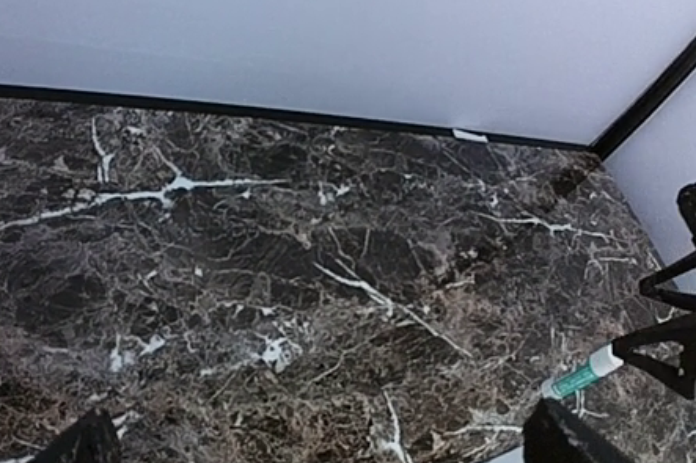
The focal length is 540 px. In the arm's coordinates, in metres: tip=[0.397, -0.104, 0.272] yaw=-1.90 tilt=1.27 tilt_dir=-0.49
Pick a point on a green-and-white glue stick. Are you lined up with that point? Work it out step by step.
Green-and-white glue stick: pixel (593, 374)
Where the gripper would land if lowered vertically: below the picture
Offset right in the picture ≈ 0.364 m
Offset up in the picture ≈ 0.132 m
Picture right, in the arm's axes = (cos(yaw), sin(yaw)) = (cos(-1.90), sin(-1.90)) = (-0.323, -0.946)
Picture up, in the arm's axes = (-sin(yaw), cos(yaw)) = (0.946, -0.323)
Move = offset right × picture right + offset up × picture up = 0.364 × (-0.323, -0.946) + 0.132 × (0.946, -0.323) = (0.007, -0.387) m
Target = tip + move = (0.397, -0.104) + (0.007, -0.387) = (0.404, -0.491) m
Length of the move = √(0.007² + (-0.387)²) = 0.387 m
Lined up (within 0.02 m)? 0.387 ≥ 0.02, so no
